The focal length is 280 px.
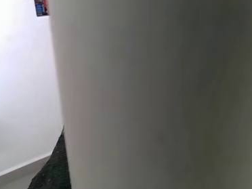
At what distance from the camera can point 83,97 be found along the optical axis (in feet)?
0.18

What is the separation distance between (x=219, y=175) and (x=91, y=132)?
26 millimetres

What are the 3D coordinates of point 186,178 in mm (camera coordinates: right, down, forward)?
(12, 16, 53)

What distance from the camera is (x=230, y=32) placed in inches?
1.72

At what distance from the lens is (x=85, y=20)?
49 mm

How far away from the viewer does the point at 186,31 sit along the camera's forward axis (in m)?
0.04

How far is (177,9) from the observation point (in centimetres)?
4.3

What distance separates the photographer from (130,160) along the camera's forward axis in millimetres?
54

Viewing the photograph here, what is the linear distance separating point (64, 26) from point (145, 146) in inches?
1.08

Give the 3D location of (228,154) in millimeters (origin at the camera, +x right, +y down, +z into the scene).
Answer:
(19, 11, 52)

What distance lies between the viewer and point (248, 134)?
0.05m

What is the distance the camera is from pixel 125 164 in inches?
2.14

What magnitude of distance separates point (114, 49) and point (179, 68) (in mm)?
11

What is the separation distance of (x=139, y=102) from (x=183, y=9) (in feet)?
0.06

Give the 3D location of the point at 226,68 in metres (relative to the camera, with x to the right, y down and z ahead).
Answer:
(0.017, -0.004, 0.045)

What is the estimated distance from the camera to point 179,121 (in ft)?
0.16
